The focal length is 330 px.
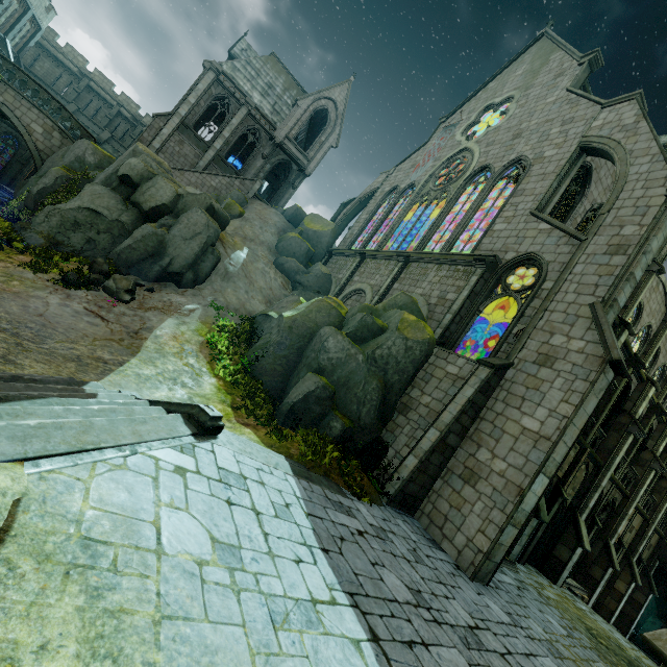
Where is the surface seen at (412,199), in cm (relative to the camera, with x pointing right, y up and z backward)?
(575, 979, -2439)

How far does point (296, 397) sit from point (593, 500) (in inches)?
704

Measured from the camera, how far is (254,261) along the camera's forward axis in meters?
21.5

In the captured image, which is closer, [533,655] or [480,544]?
[533,655]

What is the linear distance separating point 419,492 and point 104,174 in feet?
74.2

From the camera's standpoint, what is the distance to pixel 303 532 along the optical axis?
588 cm

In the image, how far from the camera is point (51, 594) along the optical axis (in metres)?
2.59

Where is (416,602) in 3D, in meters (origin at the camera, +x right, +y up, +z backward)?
(1.53, -4.97, -6.15)

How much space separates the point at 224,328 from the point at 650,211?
16682mm

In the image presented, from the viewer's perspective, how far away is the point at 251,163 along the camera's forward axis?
101 ft

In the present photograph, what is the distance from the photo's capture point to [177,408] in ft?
23.2

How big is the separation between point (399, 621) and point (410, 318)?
9.87 m

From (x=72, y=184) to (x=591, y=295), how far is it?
2668cm

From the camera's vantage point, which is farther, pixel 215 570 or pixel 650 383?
pixel 650 383

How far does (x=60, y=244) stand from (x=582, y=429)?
21.8m

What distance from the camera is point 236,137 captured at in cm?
2981

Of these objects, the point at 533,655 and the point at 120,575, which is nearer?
the point at 120,575

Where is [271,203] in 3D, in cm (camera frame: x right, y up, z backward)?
(-607, 1271, -3266)

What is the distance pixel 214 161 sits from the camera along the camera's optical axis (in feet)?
96.9

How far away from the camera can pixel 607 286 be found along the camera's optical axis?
36.5ft

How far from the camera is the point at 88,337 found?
33.9ft

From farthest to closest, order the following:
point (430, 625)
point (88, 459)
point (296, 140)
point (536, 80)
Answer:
point (296, 140), point (536, 80), point (430, 625), point (88, 459)

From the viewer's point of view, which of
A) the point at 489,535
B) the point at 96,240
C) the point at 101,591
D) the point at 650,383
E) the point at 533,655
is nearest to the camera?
the point at 101,591
